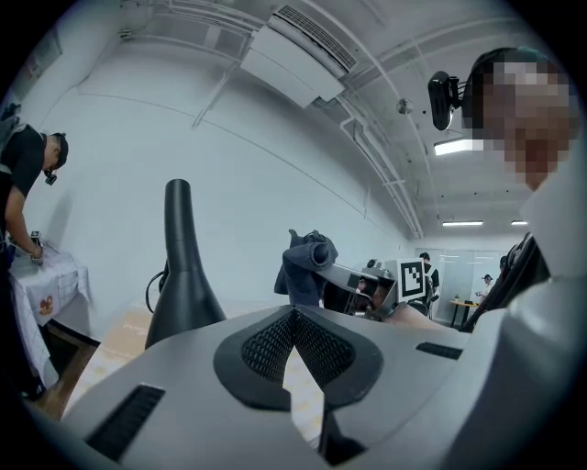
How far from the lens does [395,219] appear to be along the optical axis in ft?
11.285

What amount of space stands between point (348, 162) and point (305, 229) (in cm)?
153.9

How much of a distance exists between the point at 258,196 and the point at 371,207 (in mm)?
2231

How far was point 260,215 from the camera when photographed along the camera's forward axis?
1214 millimetres

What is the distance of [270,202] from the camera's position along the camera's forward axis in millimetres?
1270

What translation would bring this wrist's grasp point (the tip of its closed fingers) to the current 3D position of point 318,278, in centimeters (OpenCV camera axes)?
(3.1, 1.0, 9.6)

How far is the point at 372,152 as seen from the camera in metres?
1.610

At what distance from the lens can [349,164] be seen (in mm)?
2088

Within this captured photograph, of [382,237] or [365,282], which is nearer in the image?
[365,282]

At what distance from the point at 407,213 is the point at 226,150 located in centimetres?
374.5

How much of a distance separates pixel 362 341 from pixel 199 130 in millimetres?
1511

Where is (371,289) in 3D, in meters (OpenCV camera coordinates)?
(0.125, 0.083, 0.195)

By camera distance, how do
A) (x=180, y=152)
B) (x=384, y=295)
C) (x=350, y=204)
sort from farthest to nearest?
(x=350, y=204)
(x=180, y=152)
(x=384, y=295)

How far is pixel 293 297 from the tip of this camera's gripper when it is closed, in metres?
0.090

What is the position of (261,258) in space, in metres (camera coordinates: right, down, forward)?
(-0.278, 0.191, 1.216)

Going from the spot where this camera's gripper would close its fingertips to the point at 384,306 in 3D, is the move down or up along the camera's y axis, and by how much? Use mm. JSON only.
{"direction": "down", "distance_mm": 53}

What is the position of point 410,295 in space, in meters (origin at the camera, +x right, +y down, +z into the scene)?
(0.185, 0.092, 0.171)

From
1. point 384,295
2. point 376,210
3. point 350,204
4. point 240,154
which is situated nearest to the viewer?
point 384,295

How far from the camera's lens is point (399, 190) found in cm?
220.6

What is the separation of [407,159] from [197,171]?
3.801 metres

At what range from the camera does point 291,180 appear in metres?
1.408

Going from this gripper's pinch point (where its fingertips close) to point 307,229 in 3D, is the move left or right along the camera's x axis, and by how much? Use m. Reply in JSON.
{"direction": "right", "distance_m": 0.156}

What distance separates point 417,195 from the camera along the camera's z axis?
3.048 m

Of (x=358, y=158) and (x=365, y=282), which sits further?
(x=358, y=158)

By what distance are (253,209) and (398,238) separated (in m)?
4.240

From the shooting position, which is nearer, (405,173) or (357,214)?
(357,214)

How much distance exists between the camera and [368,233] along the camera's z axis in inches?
93.13
